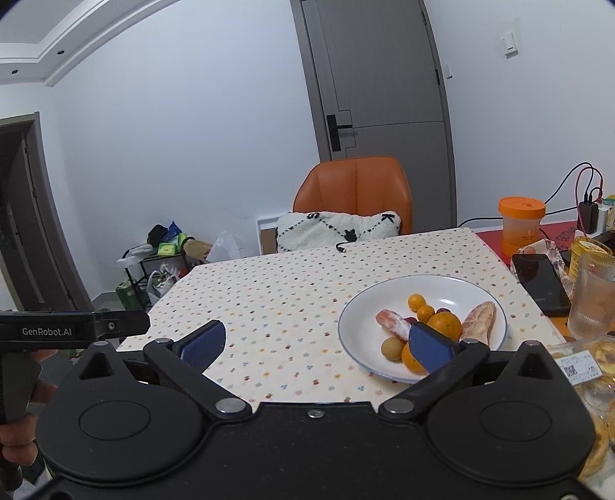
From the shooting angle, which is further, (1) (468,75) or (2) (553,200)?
(1) (468,75)

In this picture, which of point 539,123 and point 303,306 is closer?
point 303,306

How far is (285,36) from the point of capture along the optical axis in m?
1.460

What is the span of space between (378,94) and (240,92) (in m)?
0.894

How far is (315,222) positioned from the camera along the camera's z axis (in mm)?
1037

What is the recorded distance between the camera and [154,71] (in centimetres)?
154.2

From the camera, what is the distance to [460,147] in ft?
5.097

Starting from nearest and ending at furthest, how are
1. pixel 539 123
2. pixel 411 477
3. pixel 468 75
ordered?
pixel 411 477 → pixel 539 123 → pixel 468 75

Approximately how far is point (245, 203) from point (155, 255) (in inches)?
30.81

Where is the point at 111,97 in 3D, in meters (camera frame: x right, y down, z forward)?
(-1.638, -1.250, 1.600)

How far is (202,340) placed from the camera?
10.3cm

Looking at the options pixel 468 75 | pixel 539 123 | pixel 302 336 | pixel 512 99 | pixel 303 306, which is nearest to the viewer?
pixel 302 336

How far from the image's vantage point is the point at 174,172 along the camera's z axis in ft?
6.062

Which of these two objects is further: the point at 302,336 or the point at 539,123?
the point at 539,123

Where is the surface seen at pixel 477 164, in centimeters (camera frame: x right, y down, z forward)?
(90.8, -50.3, 137.8)

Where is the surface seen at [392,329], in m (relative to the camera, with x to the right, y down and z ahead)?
(0.089, 0.087, 0.318)

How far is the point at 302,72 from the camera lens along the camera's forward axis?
5.125ft

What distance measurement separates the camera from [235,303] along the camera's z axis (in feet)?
1.676

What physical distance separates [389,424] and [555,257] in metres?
0.524

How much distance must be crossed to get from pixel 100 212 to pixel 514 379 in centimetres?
277.4

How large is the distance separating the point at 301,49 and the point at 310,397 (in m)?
1.891

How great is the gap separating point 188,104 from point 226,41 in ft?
1.705

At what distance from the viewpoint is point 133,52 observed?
57.51 inches
